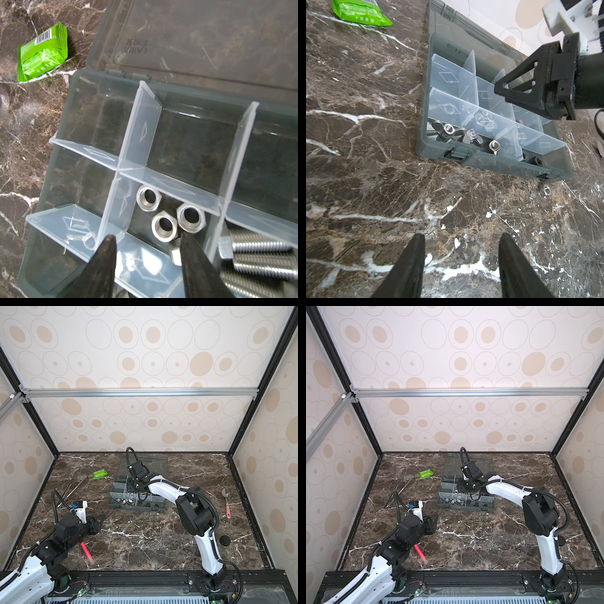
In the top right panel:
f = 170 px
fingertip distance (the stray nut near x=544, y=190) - 27.6cm
